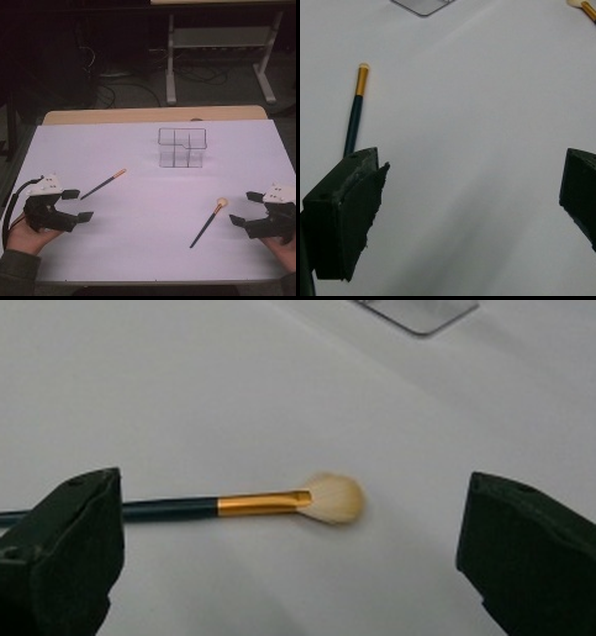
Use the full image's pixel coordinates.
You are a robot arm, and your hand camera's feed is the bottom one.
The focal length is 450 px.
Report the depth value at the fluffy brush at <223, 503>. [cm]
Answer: 16.8
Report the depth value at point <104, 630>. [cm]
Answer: 14.3
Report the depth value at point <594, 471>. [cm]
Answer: 19.9
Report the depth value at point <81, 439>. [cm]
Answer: 19.2
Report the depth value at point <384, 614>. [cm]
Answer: 15.4
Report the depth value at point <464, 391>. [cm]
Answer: 22.5
